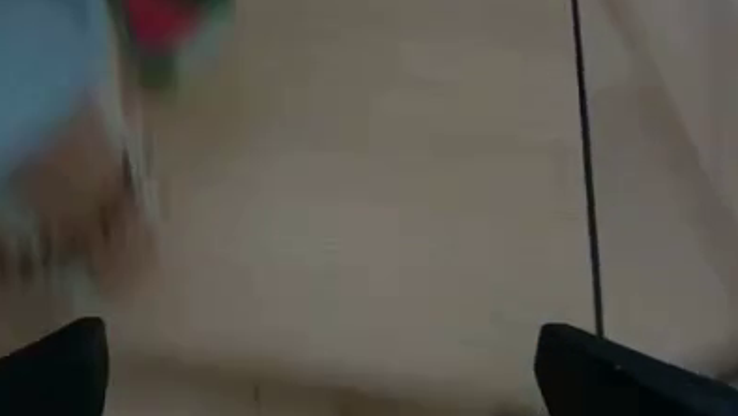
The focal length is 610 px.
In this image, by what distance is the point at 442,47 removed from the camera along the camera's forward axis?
196 mm

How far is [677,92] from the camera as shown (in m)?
0.257

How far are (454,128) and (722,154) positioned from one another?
12.1 cm

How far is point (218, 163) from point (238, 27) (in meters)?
0.052

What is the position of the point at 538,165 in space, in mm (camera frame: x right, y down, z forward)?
(46, -11, 179)

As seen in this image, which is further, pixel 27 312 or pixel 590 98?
pixel 590 98

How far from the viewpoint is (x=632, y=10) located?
0.909 ft

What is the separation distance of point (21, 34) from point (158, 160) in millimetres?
60

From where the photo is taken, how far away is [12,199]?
9.5 centimetres

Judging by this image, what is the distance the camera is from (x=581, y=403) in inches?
3.89

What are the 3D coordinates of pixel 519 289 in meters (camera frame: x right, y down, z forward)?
(0.037, 0.021, 0.159)

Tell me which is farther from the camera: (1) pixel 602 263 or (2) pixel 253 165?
(1) pixel 602 263

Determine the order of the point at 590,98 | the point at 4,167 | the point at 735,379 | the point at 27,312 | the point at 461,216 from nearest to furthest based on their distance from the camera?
the point at 4,167
the point at 27,312
the point at 461,216
the point at 735,379
the point at 590,98

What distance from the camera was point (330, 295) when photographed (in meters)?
0.150

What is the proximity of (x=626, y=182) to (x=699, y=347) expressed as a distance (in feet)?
0.201

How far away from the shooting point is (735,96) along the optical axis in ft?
0.849

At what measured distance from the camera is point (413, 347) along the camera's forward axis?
147 millimetres

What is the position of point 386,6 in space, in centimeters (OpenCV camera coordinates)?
(0.5, -6.5, 20.3)

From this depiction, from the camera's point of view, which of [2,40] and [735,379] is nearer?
[2,40]

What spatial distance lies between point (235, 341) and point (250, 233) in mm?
30

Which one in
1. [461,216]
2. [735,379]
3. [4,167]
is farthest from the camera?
[735,379]

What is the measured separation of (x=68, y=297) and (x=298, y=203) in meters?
0.064

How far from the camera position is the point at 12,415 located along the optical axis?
0.065 meters
